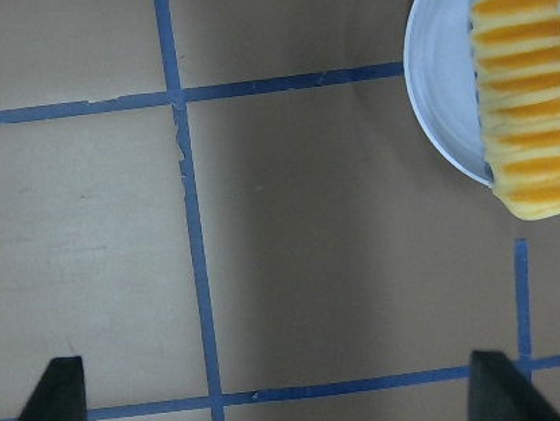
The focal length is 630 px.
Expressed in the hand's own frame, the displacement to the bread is 0.191 m right, 0.028 m up and 0.250 m forward.
